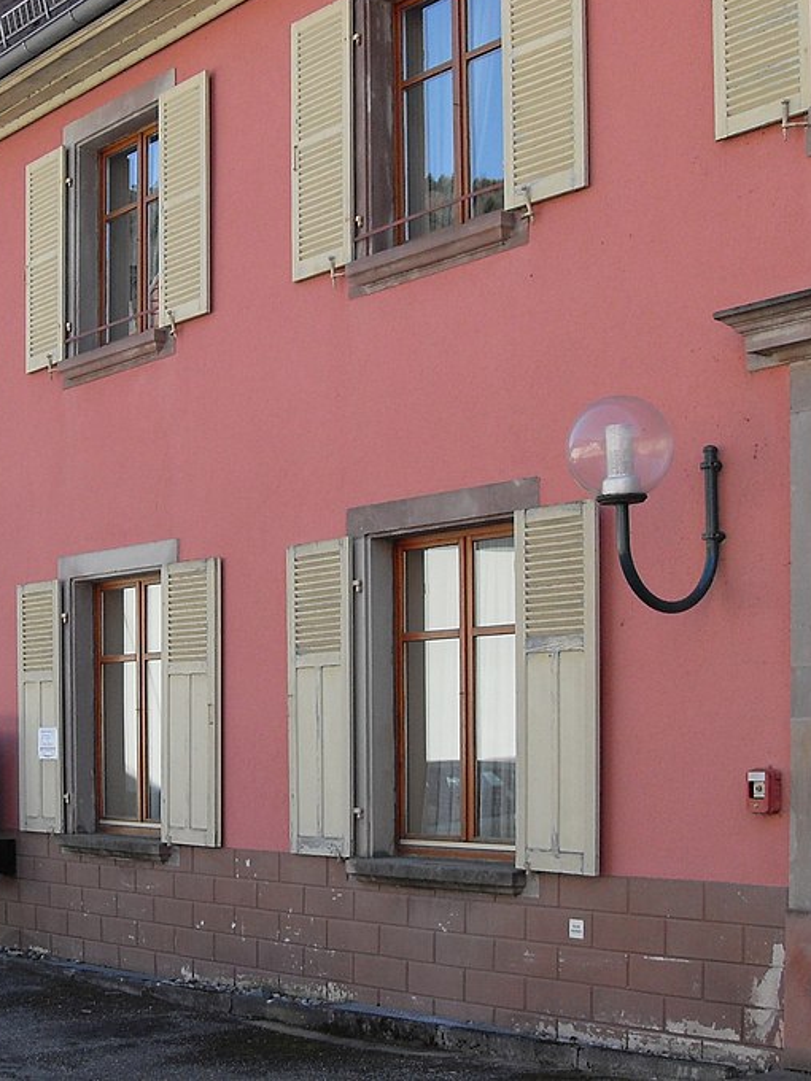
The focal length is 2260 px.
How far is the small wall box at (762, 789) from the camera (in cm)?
918.0
